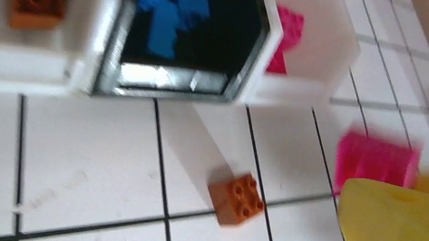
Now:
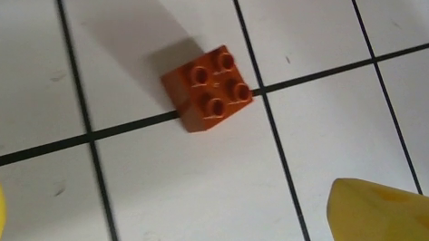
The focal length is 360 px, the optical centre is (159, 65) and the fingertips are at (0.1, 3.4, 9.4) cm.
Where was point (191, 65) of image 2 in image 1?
[233, 183]
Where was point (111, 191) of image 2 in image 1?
out of view
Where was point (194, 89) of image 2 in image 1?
[234, 198]
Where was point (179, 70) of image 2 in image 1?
[222, 184]
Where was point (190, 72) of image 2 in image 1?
[233, 187]
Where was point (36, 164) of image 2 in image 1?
[135, 230]
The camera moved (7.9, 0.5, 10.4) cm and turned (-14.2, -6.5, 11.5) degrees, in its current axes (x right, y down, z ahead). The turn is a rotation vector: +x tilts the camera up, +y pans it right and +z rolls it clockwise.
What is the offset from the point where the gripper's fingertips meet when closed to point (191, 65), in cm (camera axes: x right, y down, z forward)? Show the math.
Same point in image 1: (233, 183)
Lens distortion: small
Corrected for the turn = (233, 183) rotated by (14.2, 6.5, -11.5) degrees = (286, 72)
Disparity in x = 286 − 191 = 95 px
Pixels from centre = 286 − 159 = 127 px
Depth = (focal length × move right − pixels from centre × move ahead) ÷ disparity = (360 × 7.9 − 127 × 10.4) ÷ 95 = (2844 − 1320.8) ÷ 95 = 1523.2 ÷ 95 = 16.0 cm
Right of the camera = (x − centre x) × depth ÷ focal length = (191 − 159) × 16.0 ÷ 360 = 1.4 cm
Down from the camera = (y − centre y) × depth ÷ focal length = (65 − 65) × 16.0 ÷ 360 = 0.0 cm
Offset = (right, down, depth) − fingertips = (1.4, 0.0, 16.0) − (0.1, 3.4, 9.4) = (1.3, -3.4, 6.6) cm
If I closed now, would that point be between the fingertips? no
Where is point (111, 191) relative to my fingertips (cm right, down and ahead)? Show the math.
Same point in image 1: out of view, so can't triangulate
Depth by eye ≈ 15.8 cm
Right of the camera = (x − centre x) × depth ÷ focal length = (111 − 159) × 15.8 ÷ 360 = -2.1 cm
Down from the camera = (y − centre y) × depth ÷ focal length = (191 − 65) × 15.8 ÷ 360 = 5.5 cm
Offset = (right, down, depth) − fingertips = (-2.1, 5.5, 15.8) − (0.1, 3.4, 9.4) = (-2.2, 2.1, 6.4) cm
If I closed now, would that point be between the fingertips? no
